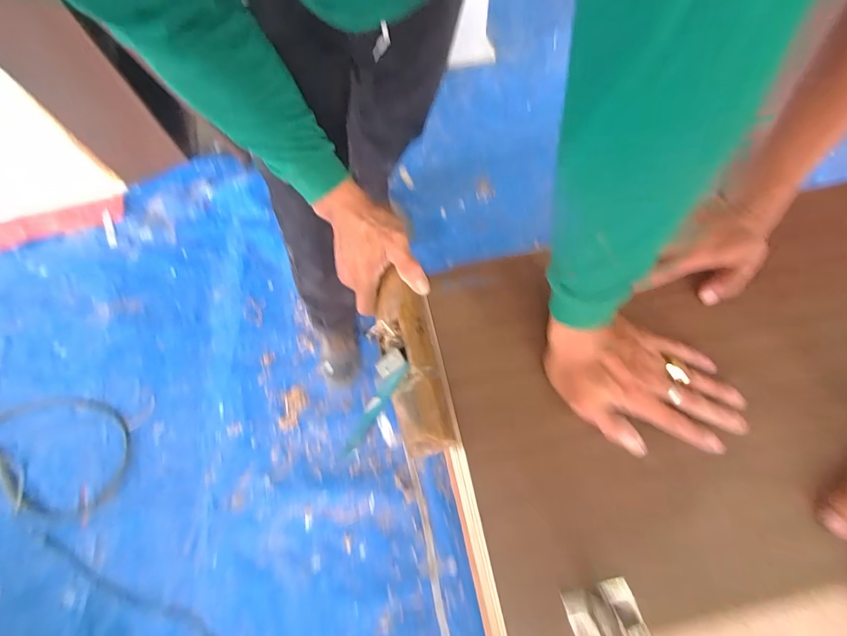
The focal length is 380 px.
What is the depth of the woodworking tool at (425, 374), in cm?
40.4
